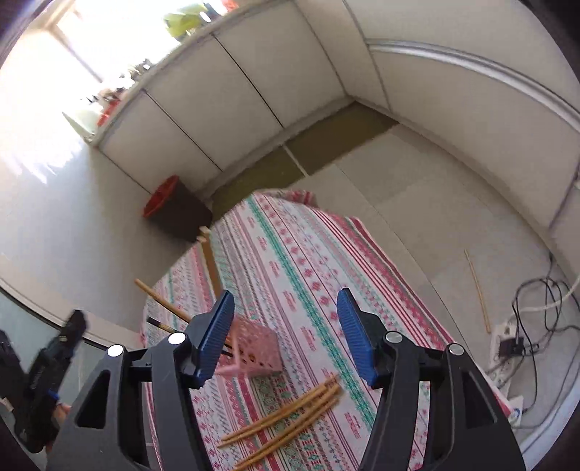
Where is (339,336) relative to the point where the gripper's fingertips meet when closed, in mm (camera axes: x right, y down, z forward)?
(72, 96, 154)

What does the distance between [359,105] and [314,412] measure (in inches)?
52.71

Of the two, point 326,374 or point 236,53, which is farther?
point 236,53

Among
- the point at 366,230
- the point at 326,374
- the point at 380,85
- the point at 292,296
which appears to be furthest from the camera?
the point at 380,85

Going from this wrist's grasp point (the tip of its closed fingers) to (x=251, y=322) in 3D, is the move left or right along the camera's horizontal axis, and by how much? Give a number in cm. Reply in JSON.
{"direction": "left", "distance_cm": 5.0}

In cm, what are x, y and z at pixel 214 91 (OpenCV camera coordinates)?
(-34.2, -70.0, 85.1)

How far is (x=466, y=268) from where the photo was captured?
0.434 meters

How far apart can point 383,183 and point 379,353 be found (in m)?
0.746

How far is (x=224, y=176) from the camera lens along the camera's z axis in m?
1.216

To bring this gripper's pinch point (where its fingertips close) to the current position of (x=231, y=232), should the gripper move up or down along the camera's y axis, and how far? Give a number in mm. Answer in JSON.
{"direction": "up", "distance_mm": 54}

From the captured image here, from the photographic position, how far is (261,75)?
2.808ft

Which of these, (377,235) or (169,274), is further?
(377,235)

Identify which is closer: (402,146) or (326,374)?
(326,374)

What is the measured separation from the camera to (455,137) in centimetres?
49.1

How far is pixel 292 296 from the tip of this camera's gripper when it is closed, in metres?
0.234

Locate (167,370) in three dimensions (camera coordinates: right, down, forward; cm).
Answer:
(-3.9, 4.3, 5.6)

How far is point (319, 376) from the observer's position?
26.4 cm

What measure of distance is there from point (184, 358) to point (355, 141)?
103.0 cm

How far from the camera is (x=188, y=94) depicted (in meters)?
0.817

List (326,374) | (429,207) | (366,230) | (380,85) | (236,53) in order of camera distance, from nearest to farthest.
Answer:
(326,374)
(366,230)
(429,207)
(380,85)
(236,53)

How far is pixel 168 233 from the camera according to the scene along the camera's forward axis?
3.647ft

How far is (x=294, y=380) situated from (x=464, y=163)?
0.807 m

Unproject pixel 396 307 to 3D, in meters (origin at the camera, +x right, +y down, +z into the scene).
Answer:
(0.146, 0.090, 0.263)

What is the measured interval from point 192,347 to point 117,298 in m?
0.822

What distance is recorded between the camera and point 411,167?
0.679 meters

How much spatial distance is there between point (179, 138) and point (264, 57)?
0.582 metres

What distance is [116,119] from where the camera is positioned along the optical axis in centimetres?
74.7
